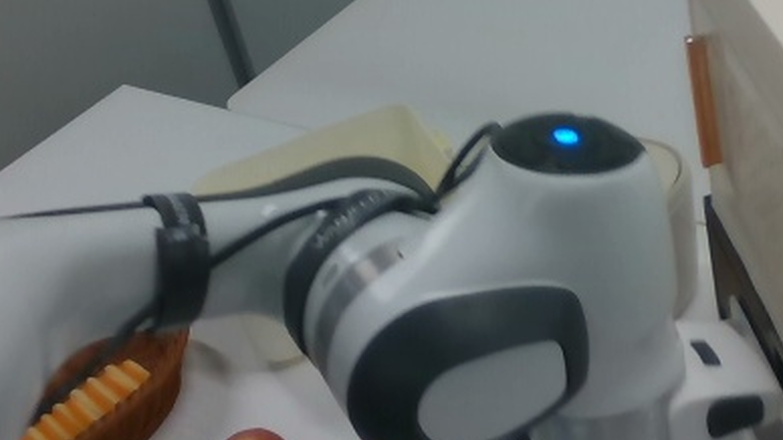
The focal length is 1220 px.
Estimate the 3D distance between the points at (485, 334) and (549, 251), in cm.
4.6
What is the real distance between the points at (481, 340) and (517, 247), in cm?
4.4
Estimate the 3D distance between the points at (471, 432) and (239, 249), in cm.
14.9
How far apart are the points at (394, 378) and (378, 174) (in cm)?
13.6
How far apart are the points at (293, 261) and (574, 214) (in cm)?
14.4
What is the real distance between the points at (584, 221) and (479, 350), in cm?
7.2
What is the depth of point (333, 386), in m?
0.537
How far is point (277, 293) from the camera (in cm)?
60.3
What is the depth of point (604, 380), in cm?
57.1
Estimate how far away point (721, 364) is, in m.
0.621
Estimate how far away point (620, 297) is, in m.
0.548
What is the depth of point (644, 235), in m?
0.545
